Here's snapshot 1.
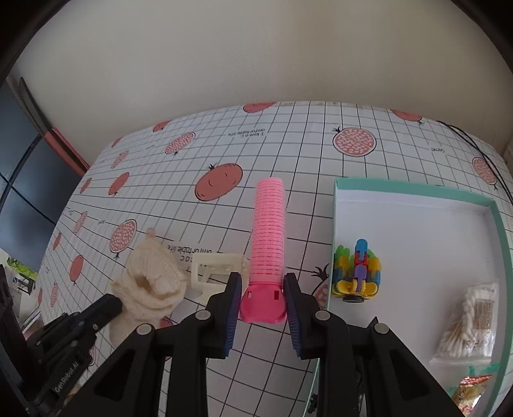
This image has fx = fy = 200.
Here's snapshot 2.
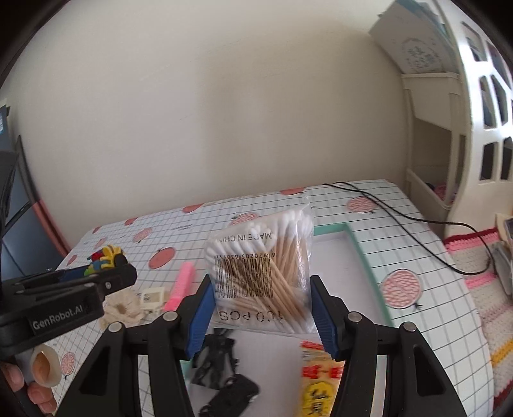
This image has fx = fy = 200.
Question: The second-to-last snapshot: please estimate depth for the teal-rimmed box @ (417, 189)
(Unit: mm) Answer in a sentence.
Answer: From where the picture was taken, the teal-rimmed box @ (417, 189) is about 148 millimeters away.

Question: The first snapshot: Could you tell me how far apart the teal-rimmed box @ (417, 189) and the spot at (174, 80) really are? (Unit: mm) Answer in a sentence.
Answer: The teal-rimmed box @ (417, 189) and the spot at (174, 80) are 545 millimeters apart.

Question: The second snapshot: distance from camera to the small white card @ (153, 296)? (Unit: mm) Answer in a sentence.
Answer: The small white card @ (153, 296) lies at roughly 261 millimeters from the camera.

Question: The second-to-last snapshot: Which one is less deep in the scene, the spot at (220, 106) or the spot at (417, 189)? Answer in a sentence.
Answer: In the comparison between the spot at (220, 106) and the spot at (417, 189), the closer to the camera is the spot at (417, 189).

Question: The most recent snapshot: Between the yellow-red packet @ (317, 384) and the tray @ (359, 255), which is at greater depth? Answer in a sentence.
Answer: Of the yellow-red packet @ (317, 384) and the tray @ (359, 255), the more remote from the camera is the tray.

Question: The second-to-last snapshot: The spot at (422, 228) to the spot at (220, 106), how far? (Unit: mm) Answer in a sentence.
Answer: The Euclidean distance from the spot at (422, 228) to the spot at (220, 106) measures 478 millimeters.

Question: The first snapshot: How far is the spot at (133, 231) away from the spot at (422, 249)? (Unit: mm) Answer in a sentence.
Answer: In the real scene, the spot at (133, 231) and the spot at (422, 249) are separated by 365 millimeters, point to point.

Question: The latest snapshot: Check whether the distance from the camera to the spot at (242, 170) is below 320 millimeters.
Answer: no

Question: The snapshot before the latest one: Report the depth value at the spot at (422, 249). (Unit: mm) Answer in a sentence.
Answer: Relative to the camera, the spot at (422, 249) sits at a depth of 138 millimeters.

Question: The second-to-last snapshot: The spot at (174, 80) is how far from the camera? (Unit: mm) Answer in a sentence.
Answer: The distance from the camera to the spot at (174, 80) is 365 millimeters.

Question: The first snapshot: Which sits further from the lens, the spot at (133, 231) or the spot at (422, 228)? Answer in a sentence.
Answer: Between the spot at (422, 228) and the spot at (133, 231), the more distant from the lens is the spot at (133, 231).

